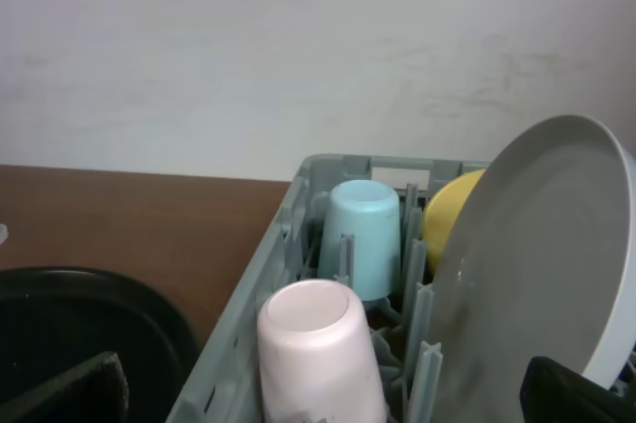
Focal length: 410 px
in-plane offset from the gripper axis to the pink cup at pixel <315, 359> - Left: 0.1 centimetres, down: 7.0 centimetres.
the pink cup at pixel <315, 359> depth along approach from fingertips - 8.1 centimetres.
